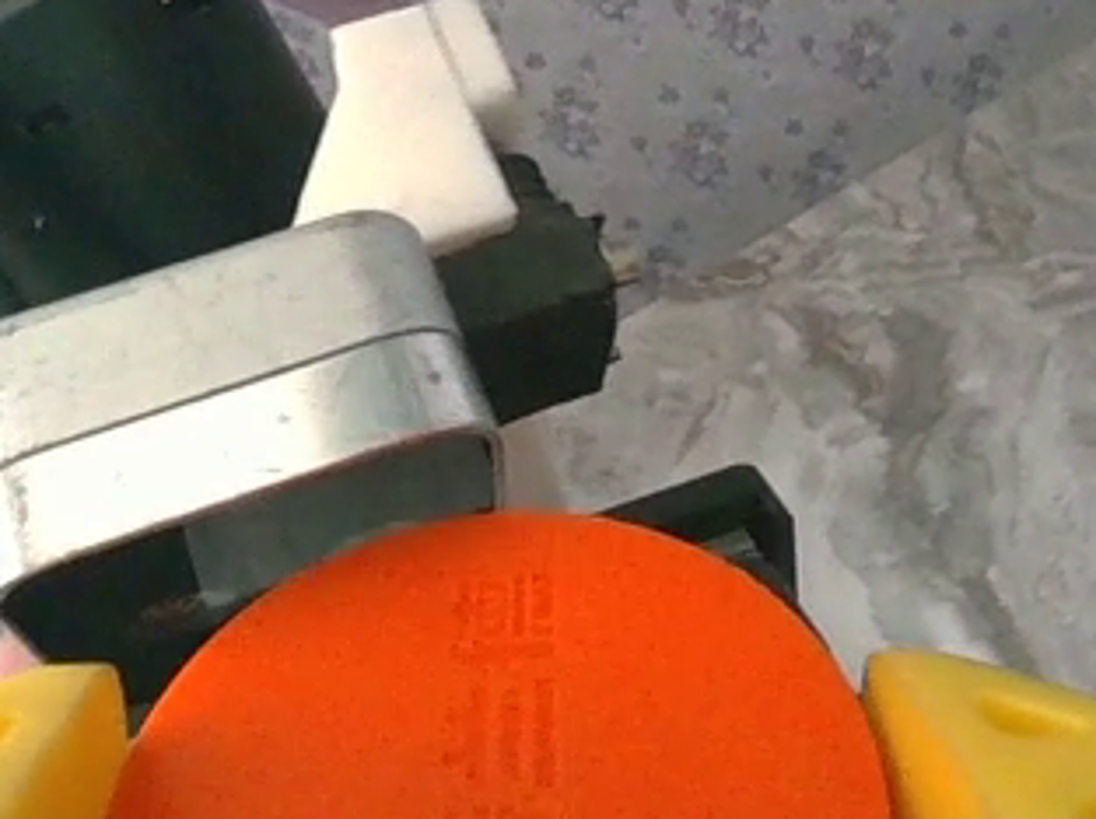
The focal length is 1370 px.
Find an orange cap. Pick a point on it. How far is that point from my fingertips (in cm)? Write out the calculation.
Where the fingertips would meet: pixel (496, 725), depth ~ 9.3 cm
Orange cap: pixel (495, 764), depth ~ 8.3 cm
Ahead = object depth - fingertip depth = 8.3 - 9.3 = -1.0 cm
Right of the fingertips ~ 0.0 cm
Down from the fingertips ~ -0.1 cm
Distance = sqrt(ahead**2 + right**2 + down**2) = sqrt((-1.0)**2 + 0.0**2 + (-0.1)**2) = 1.0 cm
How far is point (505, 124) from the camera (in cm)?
13.5
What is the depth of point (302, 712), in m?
0.089
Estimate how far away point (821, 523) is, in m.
0.617
